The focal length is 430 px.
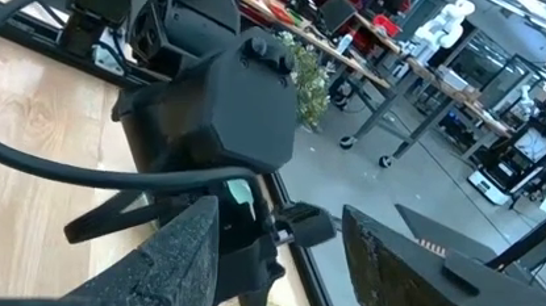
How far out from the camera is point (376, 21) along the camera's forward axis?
4.24 metres

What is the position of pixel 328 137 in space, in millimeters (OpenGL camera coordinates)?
(502, 148, -4034)

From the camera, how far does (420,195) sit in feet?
13.85

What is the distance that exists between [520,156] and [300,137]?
3450 millimetres

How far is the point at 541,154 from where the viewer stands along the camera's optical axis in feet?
17.85

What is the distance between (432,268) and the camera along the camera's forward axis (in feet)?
0.24

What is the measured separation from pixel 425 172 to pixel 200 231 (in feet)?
16.94

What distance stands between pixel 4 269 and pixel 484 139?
6217mm

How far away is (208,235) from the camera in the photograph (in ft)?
0.29

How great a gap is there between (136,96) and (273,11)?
2.73 meters

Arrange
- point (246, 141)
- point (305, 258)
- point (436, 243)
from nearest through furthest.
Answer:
1. point (246, 141)
2. point (305, 258)
3. point (436, 243)

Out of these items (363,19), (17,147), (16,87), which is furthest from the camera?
(363,19)

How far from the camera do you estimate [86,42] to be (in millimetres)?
641

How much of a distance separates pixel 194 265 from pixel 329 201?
295.1cm

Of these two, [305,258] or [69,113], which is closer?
[69,113]

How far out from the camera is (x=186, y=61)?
0.856 ft

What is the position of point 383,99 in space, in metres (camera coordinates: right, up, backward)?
(1.105, 0.548, -4.423)

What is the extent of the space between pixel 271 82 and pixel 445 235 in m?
3.90

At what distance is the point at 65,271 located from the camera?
385 mm

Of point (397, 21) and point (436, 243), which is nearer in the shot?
point (436, 243)

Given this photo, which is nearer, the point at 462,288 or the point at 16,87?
the point at 462,288

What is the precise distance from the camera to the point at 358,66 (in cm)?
367.6

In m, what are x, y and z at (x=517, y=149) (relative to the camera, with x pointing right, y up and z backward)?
(3.004, 0.053, -5.541)
